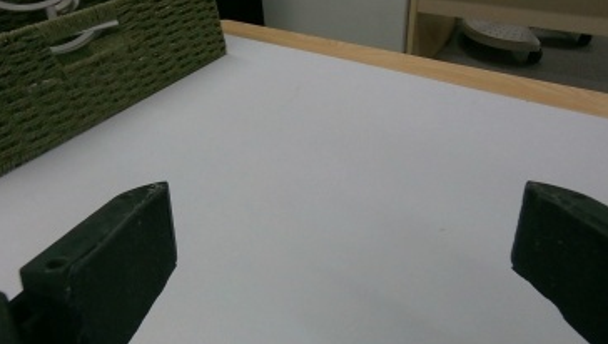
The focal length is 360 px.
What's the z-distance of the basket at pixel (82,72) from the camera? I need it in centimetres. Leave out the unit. 41.2
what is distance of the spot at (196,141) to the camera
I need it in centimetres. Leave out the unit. 39.8
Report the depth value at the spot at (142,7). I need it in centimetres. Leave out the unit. 44.1
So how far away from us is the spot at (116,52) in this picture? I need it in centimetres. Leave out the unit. 43.4
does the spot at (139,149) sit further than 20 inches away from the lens Nope.
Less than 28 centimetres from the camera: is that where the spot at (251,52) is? Nope.
